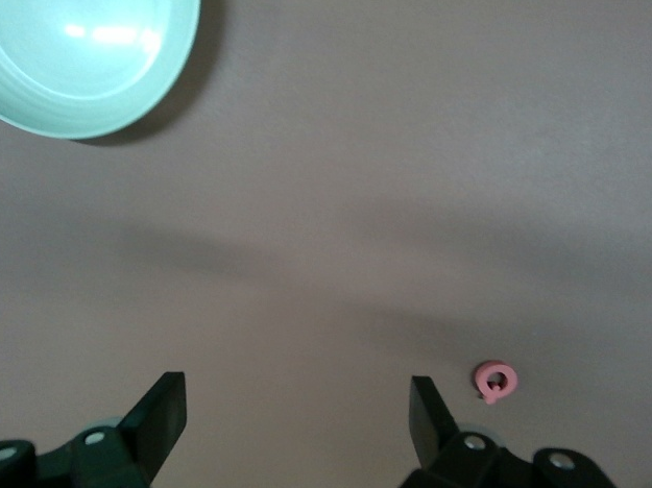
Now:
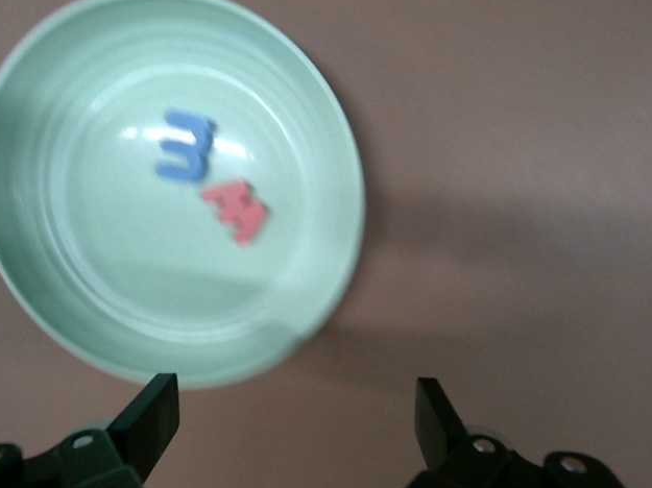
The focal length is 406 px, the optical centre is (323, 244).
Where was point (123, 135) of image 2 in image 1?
out of view
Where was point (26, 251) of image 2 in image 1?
out of view
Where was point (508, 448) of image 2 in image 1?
on the gripper
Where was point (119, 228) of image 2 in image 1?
[19, 14]
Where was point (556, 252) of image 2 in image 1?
[365, 51]
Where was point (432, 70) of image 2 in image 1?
out of view
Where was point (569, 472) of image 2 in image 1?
on the gripper
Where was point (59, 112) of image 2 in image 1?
out of view
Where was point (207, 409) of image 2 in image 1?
[98, 181]
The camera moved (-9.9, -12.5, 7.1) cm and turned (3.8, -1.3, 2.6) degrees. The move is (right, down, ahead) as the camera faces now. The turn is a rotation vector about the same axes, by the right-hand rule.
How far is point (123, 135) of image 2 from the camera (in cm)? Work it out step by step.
In image 1: out of view, so can't triangulate
Depth by eye ≈ 21.8 cm
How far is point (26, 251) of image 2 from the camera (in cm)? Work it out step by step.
In image 1: out of view, so can't triangulate
Depth by eye ≈ 22.1 cm
